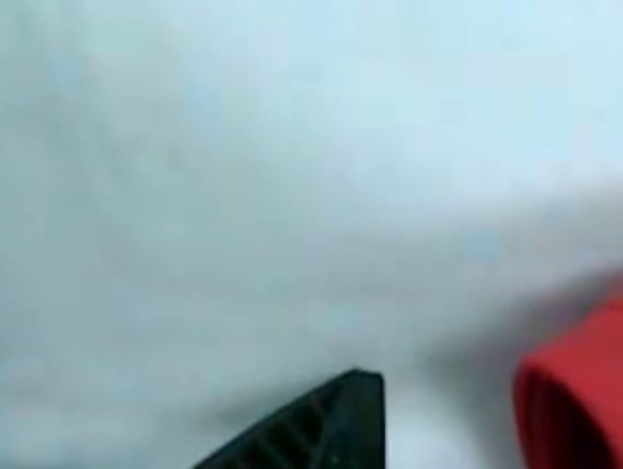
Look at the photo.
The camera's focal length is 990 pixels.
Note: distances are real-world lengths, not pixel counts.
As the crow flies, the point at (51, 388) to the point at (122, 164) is 3.0 cm.
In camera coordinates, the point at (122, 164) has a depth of 10.5 cm.
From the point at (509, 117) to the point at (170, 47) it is 3.4 cm.
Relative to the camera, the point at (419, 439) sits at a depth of 11.8 cm.
